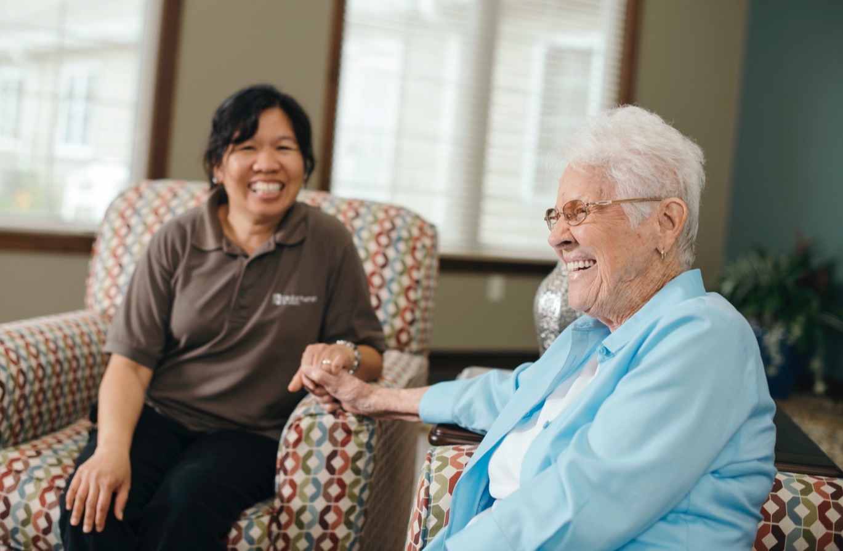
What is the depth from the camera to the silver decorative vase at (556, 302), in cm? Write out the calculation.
Opposite edges: (559, 261), (541, 354)
True size parallel to the image plane ≈ 18.0 cm
Size in the image = √((559 − 541)² + (354 − 261)²) = 95 px
Focal length ≈ 800 px
Distance = focal length × true size ÷ size in the image = 800 × 18.0 ÷ 95 = 151.6 cm
